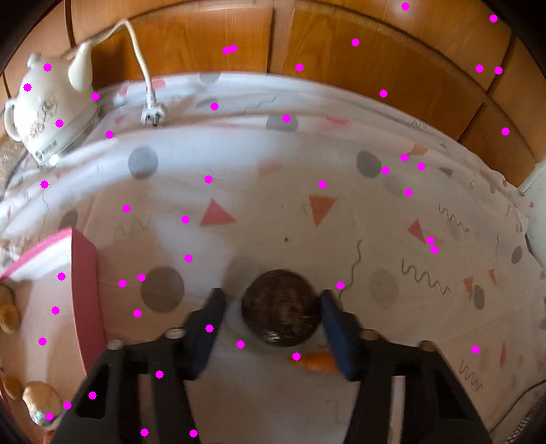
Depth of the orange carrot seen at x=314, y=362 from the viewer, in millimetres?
Approximately 102 mm.
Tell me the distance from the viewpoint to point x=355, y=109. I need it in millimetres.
Approximately 227 mm.
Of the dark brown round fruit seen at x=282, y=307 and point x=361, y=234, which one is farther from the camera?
Point x=361, y=234.
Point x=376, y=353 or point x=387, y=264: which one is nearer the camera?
Point x=376, y=353.
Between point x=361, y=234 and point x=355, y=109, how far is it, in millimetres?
Approximately 187 mm.
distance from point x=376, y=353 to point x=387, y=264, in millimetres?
Approximately 102 mm.
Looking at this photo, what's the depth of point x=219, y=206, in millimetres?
Approximately 152 mm.
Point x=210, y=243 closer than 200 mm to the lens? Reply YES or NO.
YES.
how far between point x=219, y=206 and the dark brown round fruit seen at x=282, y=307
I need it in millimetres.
Approximately 89 mm.
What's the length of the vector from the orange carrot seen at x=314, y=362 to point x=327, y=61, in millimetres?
Approximately 342 mm.
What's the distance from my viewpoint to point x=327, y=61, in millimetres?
Approximately 210 mm.
